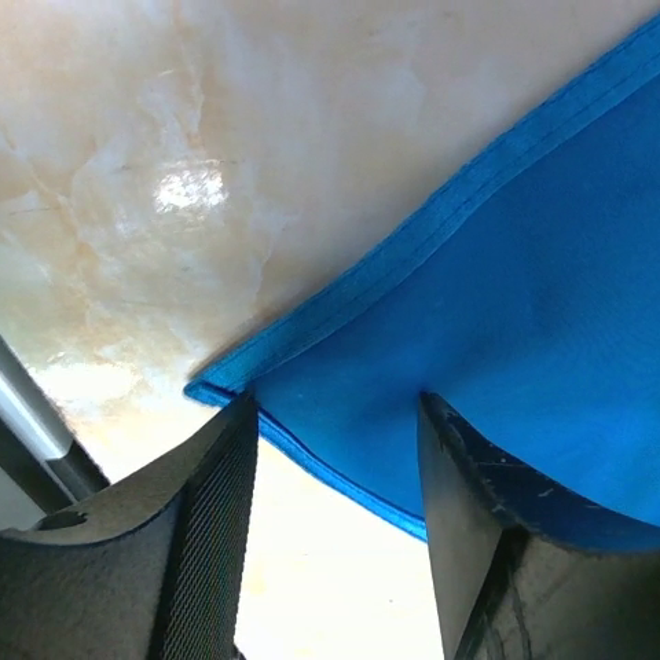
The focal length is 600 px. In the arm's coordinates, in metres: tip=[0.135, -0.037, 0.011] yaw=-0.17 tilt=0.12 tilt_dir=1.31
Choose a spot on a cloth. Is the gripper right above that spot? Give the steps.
Cloth: pixel (637, 289)
Going straight down, the gripper lands at: (337, 398)
Offset right in the image ≈ 0.064 m
Offset up in the image ≈ 0.037 m
Image right, in the arm's axes = (cos(yaw), sin(yaw)) = (cos(-0.17), sin(-0.17)) = (0.986, -0.169)
Image up, in the arm's axes = (-sin(yaw), cos(yaw)) = (0.169, 0.986)
Move = offset right × image right + offset up × image up = 0.064 × (0.986, -0.169) + 0.037 × (0.169, 0.986) = (0.069, 0.026) m
Target = tip + move = (0.135, -0.037) + (0.069, 0.026) = (0.204, -0.011) m
Distance to move = √(0.069² + 0.026²) = 0.074 m
Lined up (within 0.02 m)? 0.074 ≥ 0.02, so no
